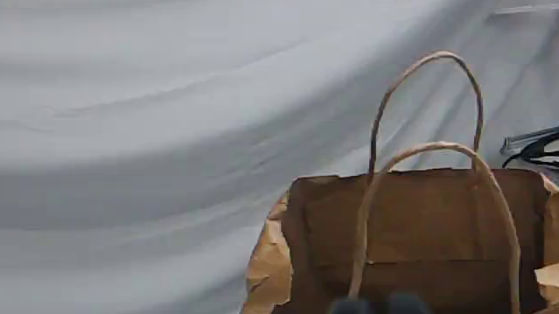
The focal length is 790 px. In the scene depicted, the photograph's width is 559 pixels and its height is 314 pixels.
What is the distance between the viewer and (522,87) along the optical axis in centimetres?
169.2

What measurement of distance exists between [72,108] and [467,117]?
78.5 cm

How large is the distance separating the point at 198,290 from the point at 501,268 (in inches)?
38.71

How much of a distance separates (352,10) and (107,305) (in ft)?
2.16

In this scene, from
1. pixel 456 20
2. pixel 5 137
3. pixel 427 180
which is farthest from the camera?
pixel 456 20

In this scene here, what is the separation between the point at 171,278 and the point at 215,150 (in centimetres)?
24.6

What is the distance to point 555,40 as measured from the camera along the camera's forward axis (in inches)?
66.73

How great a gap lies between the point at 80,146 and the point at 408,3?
0.63 metres

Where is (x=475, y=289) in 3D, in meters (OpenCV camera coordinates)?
(0.132, 0.090, 0.522)

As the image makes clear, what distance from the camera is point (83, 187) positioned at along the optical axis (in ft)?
4.22

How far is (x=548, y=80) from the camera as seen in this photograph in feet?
5.65

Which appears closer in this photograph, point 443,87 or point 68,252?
point 68,252

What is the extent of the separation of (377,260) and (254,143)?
0.86 meters

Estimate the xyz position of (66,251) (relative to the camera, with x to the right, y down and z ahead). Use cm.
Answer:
(-34.0, 15.2, 131.1)

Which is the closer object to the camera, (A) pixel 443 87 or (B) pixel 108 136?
(B) pixel 108 136

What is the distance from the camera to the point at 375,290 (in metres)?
0.54

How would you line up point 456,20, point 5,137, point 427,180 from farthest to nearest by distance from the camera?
point 456,20
point 5,137
point 427,180

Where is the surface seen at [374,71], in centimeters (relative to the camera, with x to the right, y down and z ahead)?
(17.5, -15.8, 143.6)

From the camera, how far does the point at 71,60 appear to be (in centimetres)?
123.5

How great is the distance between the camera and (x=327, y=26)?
137.3 centimetres

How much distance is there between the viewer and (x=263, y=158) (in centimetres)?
140.3

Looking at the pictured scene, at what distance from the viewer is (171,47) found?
4.212 feet
